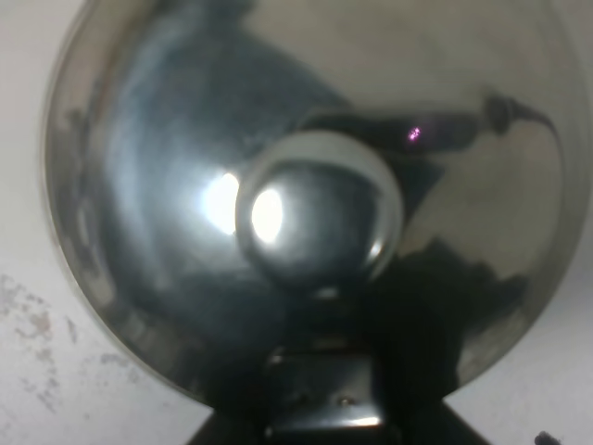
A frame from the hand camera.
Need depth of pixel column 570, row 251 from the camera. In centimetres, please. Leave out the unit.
17.1
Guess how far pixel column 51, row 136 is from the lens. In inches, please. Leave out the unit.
6.4
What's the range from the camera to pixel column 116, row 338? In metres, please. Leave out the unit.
0.167
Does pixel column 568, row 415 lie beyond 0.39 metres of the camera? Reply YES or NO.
NO
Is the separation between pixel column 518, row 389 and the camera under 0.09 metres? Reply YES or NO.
NO
